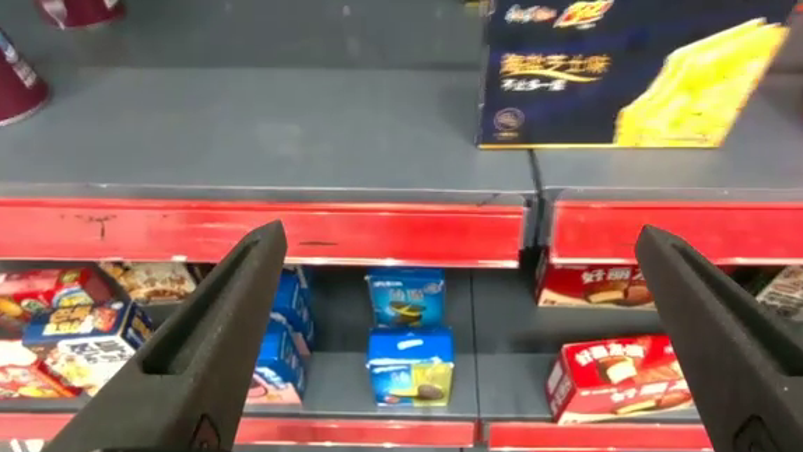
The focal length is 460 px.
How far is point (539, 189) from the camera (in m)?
0.272
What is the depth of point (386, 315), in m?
0.631
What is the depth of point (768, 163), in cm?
27.8
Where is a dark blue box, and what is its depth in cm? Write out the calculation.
Position in the image: (630, 70)
Opposite edges: (483, 74), (763, 74)
Span in pixels = 763 − 483 = 280 px
Real span ≈ 15.3 cm
Distance = focal length × real span ÷ span in pixels = 460 × 15.3 ÷ 280 = 25.1 cm
